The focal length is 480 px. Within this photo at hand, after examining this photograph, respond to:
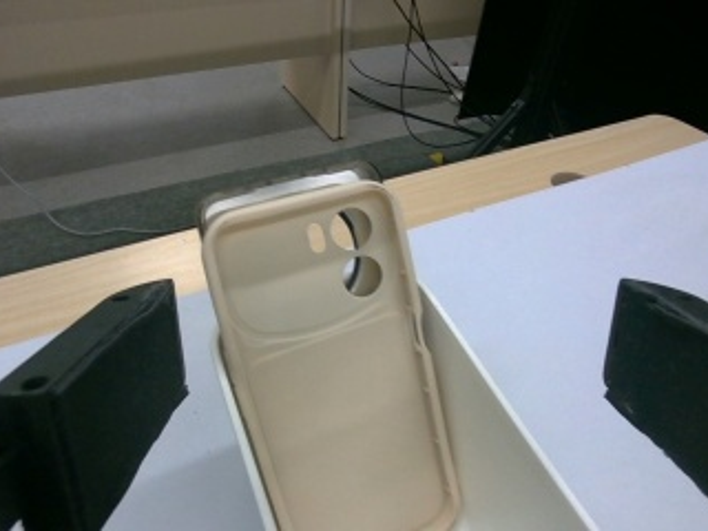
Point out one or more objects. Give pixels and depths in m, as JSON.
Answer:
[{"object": "tub", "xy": [505, 465], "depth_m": 0.184}, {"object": "phone case", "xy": [330, 366], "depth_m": 0.204}]

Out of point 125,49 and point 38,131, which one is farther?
point 38,131

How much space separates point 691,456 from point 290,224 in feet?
0.48

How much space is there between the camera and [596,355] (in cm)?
31.3

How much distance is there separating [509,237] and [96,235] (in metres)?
1.36

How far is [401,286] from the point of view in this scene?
0.21m

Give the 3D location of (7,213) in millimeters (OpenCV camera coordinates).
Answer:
(-1077, -162, 1487)

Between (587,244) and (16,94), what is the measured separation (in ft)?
5.06

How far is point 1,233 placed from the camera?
1.42 meters

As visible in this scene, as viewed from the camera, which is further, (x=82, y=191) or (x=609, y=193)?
(x=82, y=191)

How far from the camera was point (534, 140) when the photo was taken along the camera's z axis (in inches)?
59.35

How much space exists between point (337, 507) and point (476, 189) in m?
0.36

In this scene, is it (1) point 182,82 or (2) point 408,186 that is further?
(1) point 182,82

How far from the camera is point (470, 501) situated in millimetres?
221

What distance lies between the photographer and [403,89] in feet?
7.07

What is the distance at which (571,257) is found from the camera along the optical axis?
0.39 meters

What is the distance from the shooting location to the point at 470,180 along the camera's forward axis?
49.9cm

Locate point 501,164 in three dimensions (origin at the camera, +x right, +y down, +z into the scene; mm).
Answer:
(161, -110, 523)
